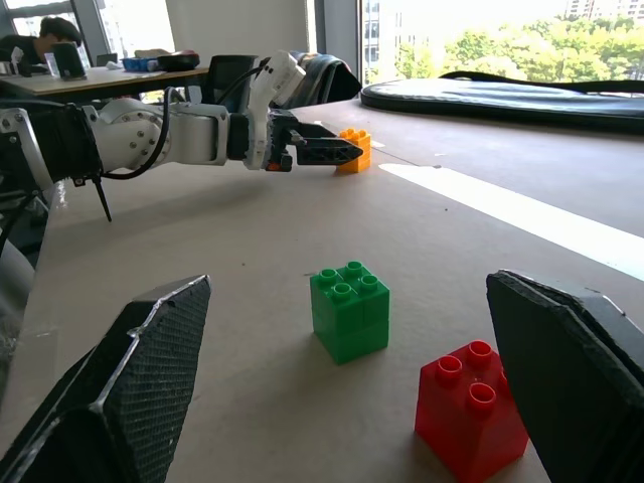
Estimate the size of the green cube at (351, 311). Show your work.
Actual size ≈ 4.7 cm
Opposite edges: (339, 267), (364, 354)
Size in pixels = sqrt((364 - 339)^2 + (354 - 267)^2) = 91 px
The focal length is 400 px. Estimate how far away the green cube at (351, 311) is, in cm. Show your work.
Distance = focal length * actual size / size in pixels = 400 * 4.7 / 91 = 20.7 cm
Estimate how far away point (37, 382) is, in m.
0.21
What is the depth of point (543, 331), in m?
0.07
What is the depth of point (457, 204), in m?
0.36
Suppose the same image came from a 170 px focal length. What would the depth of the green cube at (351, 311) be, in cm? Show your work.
Distance = focal length * actual size / size in pixels = 170 * 4.7 / 91 = 8.8 cm
